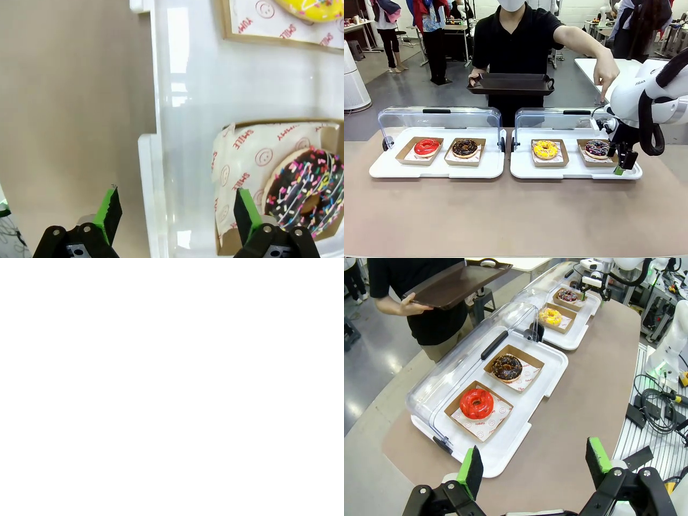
<question>From where the camera sits, does point x=138, y=220 lie nearer than the sprinkled chocolate donut located at x=308, y=195? Return JSON.</question>
<answer>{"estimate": false}</answer>
<question>Am I right that the bare table located at x=57, y=96 is closer to the camera than point x=308, y=25, or not? Return JSON.</question>
<answer>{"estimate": false}</answer>
<question>Check: point x=193, y=23 nearer than 10 cm to camera? Return JSON.</question>
<answer>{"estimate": false}</answer>
<question>Quick one: point x=245, y=190 nearer the lens than point x=226, y=204? Return JSON.</question>
<answer>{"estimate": true}</answer>
